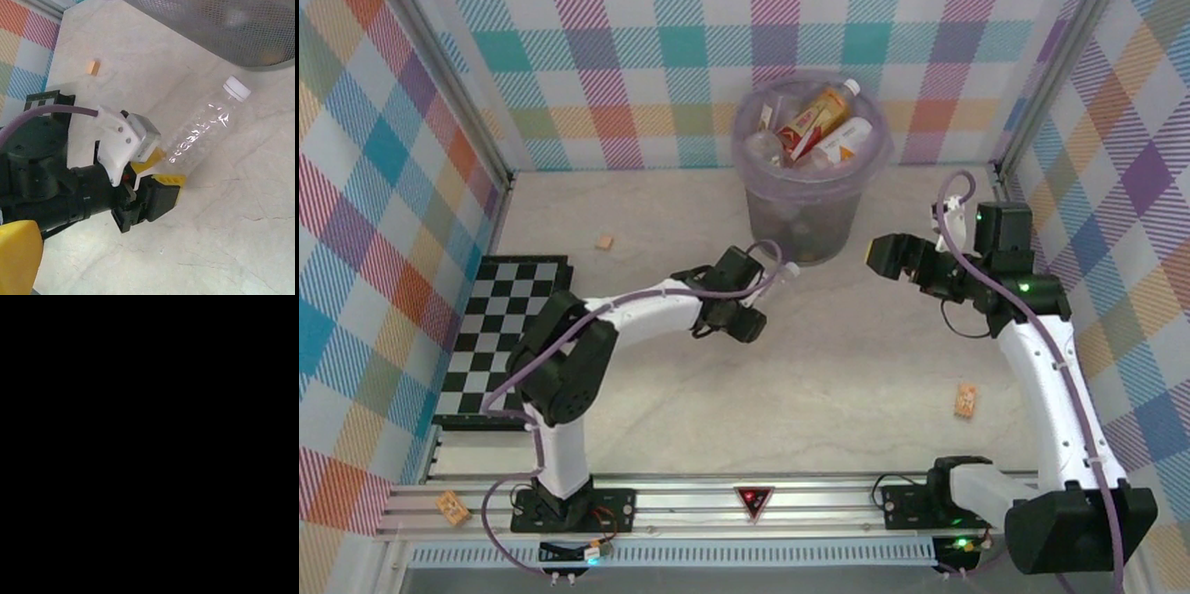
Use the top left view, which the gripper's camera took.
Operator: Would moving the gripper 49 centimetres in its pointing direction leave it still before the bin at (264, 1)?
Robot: No.
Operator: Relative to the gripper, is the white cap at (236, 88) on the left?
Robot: No.
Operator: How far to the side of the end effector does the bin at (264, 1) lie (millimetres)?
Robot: Right 71 millimetres.
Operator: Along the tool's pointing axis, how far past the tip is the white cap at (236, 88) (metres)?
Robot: 0.31 metres.
